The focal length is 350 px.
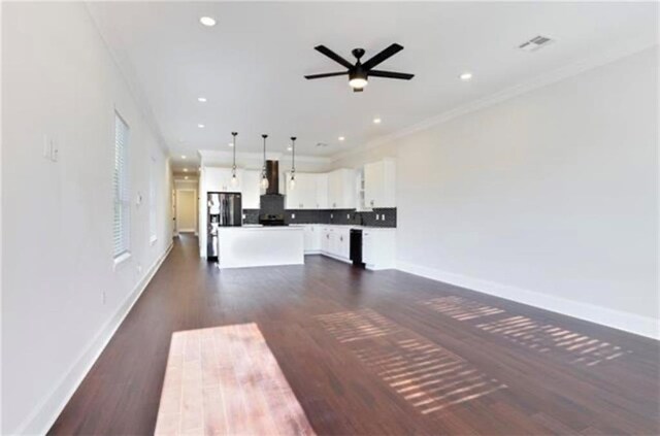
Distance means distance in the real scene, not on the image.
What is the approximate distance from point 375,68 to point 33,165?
3442mm

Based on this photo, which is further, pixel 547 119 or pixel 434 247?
pixel 434 247

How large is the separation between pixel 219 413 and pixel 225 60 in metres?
3.37

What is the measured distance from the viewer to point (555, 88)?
13.9 feet

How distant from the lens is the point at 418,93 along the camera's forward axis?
4.94m

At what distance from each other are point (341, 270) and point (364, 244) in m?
0.77

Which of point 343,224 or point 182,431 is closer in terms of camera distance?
point 182,431

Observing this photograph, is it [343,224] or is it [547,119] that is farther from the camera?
[343,224]

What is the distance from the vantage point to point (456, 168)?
5.80 metres

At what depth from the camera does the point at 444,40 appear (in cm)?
342

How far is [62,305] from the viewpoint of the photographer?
2.25 m

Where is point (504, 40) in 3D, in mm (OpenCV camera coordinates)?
(1699, -1725, 3430)

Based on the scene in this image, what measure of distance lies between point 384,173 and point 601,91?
13.3ft

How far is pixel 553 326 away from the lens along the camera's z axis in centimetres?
372

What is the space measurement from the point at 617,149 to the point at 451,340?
8.63 feet

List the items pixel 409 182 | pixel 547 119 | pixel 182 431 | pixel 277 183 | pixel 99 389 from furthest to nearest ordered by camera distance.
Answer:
pixel 277 183, pixel 409 182, pixel 547 119, pixel 99 389, pixel 182 431

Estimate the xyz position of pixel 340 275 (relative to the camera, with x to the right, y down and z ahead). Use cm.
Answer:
(20, 109, 663)

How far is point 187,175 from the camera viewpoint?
16281mm

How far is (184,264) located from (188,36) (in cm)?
587

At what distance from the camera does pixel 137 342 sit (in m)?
3.25

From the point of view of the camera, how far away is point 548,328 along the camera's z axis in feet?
12.0

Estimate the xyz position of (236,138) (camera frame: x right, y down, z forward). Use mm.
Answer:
(-2065, -1757, 7805)

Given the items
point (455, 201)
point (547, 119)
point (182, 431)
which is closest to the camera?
point (182, 431)
